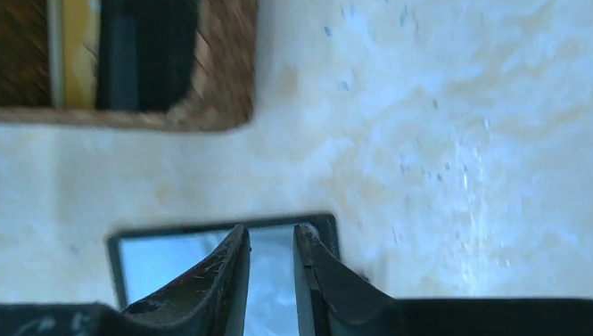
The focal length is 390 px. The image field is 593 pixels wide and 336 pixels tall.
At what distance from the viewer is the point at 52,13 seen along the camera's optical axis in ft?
0.824

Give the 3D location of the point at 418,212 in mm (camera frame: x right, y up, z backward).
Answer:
(73, -27, -232)

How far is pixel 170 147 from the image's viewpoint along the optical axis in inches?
10.08

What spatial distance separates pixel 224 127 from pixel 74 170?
0.131 m

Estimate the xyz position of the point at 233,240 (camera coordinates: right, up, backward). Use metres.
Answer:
(-0.020, -0.023, -0.121)

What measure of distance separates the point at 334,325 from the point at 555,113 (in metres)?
0.216

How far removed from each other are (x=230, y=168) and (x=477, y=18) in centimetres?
17.0

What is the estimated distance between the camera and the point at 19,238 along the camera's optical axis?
0.281 m

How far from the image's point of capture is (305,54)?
23.8 centimetres

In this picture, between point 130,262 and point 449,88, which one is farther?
point 130,262

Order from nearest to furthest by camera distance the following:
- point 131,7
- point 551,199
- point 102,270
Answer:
point 551,199
point 131,7
point 102,270

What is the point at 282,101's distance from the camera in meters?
0.242

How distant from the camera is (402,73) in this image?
0.229m

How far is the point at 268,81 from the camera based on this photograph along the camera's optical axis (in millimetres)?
242

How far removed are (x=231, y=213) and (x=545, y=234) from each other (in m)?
0.187

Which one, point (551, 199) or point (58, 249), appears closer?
point (551, 199)

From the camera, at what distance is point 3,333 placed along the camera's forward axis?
0.030m

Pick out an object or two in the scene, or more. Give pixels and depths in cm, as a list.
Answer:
- holder [164,267]: 25.7 cm
